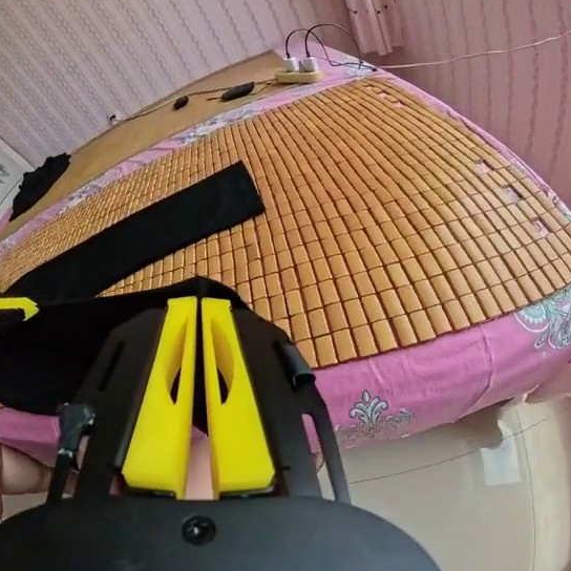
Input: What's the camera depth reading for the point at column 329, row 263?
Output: 35.3 centimeters
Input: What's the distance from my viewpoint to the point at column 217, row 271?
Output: 39.1 centimeters
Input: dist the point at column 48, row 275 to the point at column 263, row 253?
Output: 51.0 centimeters
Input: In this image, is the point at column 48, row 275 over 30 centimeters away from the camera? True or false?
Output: True
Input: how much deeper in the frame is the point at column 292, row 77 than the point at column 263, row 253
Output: 37.6 centimeters
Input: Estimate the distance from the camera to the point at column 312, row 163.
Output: 48.9 centimeters
